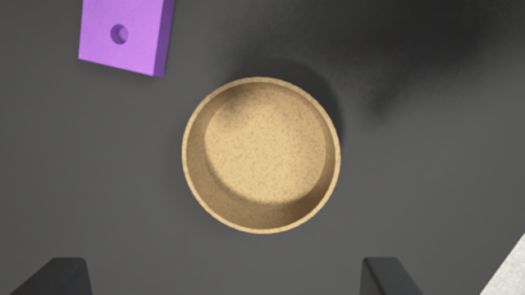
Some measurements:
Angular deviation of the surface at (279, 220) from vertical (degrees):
6 deg
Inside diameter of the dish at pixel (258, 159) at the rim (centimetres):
7.6 cm
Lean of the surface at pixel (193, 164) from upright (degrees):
5 deg
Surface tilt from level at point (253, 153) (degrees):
0 deg
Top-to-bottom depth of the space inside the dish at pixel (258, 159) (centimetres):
2.0 cm
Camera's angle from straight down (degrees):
12 deg
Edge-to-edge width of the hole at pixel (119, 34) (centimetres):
1.1 cm
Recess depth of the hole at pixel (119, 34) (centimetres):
0.7 cm
